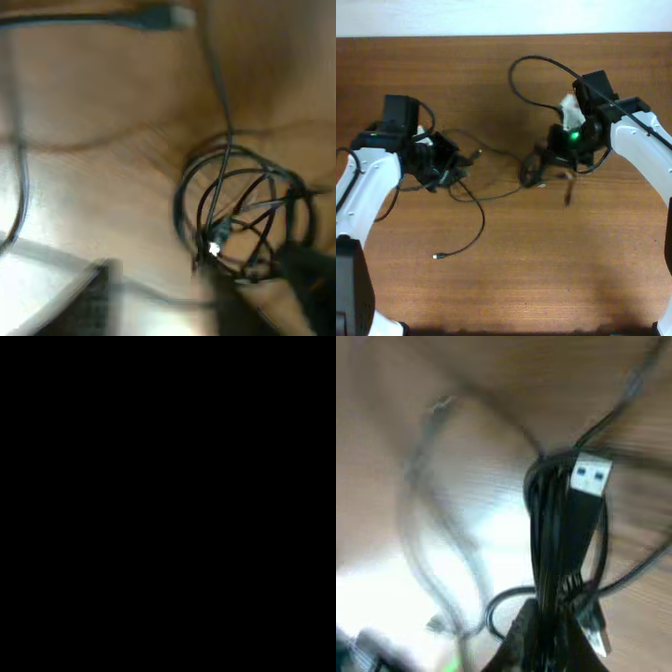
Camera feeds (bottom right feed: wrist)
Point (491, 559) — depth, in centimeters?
Estimated at 26.2 centimeters.

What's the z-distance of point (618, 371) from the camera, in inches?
Close to 5.4 inches.

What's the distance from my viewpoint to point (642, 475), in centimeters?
14.4 centimeters, roughly.

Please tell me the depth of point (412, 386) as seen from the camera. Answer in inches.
The camera is 10.5 inches from point (412, 386).

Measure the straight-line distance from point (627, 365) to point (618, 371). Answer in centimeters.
0.5 centimeters or so.

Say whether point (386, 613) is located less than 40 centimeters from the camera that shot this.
No.

